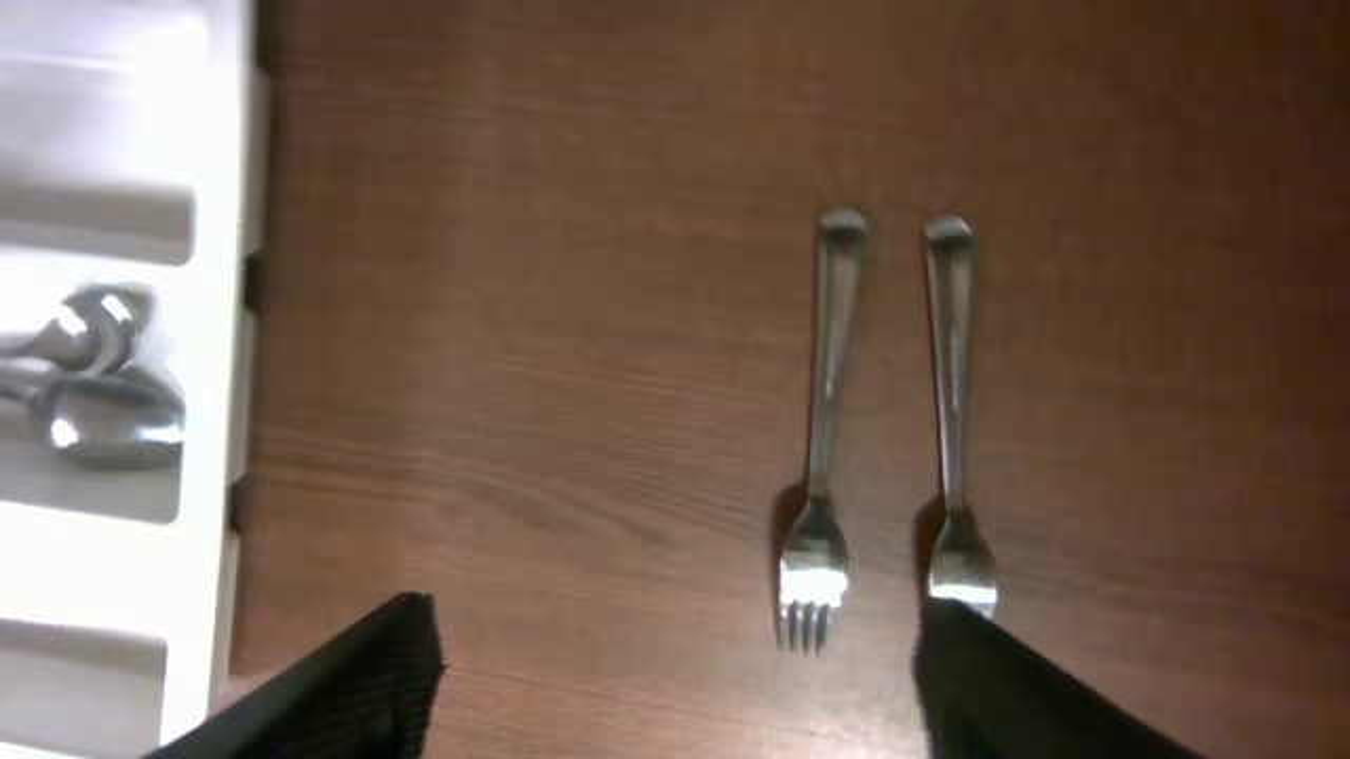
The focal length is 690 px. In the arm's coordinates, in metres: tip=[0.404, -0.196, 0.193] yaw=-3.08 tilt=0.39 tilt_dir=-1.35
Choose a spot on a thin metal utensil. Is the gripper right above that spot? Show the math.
Thin metal utensil: at (813, 561)
Spot straight below the gripper: (703, 439)
Offset right in the image ~ 0.047 m
Offset up in the image ~ -0.050 m
Image right, in the arm's axes = (cos(yaw), sin(yaw)) = (cos(-3.08), sin(-3.08)) = (-0.998, -0.062)
Image up, in the arm's axes = (-sin(yaw), cos(yaw)) = (0.062, -0.998)
Move = offset right * image right + offset up * image up = 0.047 * (-0.998, -0.062) + (-0.050) * (0.062, -0.998) = (-0.050, 0.047) m
New position = tip + move = (0.404, -0.196) + (-0.050, 0.047) = (0.354, -0.149) m
Length of the move = sqrt((-0.050)**2 + 0.047**2) = 0.069 m
Lined up (within 0.02 m)? 0.069 >= 0.02, so no
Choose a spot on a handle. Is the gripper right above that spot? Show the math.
Handle: at (840, 222)
Spot straight below the gripper: (703, 439)
Offset right in the image ~ 0.057 m
Offset up in the image ~ 0.091 m
Image right, in the arm's axes = (cos(yaw), sin(yaw)) = (cos(-3.08), sin(-3.08)) = (-0.998, -0.062)
Image up, in the arm's axes = (-sin(yaw), cos(yaw)) = (0.062, -0.998)
Move = offset right * image right + offset up * image up = 0.057 * (-0.998, -0.062) + 0.091 * (0.062, -0.998) = (-0.051, -0.094) m
New position = tip + move = (0.404, -0.196) + (-0.051, -0.094) = (0.353, -0.290) m
Length of the move = sqrt((-0.051)**2 + (-0.094)**2) = 0.107 m
Lined up (within 0.02 m)? 0.107 >= 0.02, so no
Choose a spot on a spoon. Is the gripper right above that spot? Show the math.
Spoon: at (106, 418)
Spot straight below the gripper: (703, 439)
Offset right in the image ~ -0.272 m
Offset up in the image ~ 0.006 m
Image right, in the arm's axes = (cos(yaw), sin(yaw)) = (cos(-3.08), sin(-3.08)) = (-0.998, -0.062)
Image up, in the arm's axes = (-sin(yaw), cos(yaw)) = (0.062, -0.998)
Move = offset right * image right + offset up * image up = -0.272 * (-0.998, -0.062) + 0.006 * (0.062, -0.998) = (0.272, 0.011) m
New position = tip + move = (0.404, -0.196) + (0.272, 0.011) = (0.676, -0.185) m
Length of the move = sqrt(0.272**2 + 0.011**2) = 0.272 m
Lined up (within 0.02 m)? 0.272 >= 0.02, so no
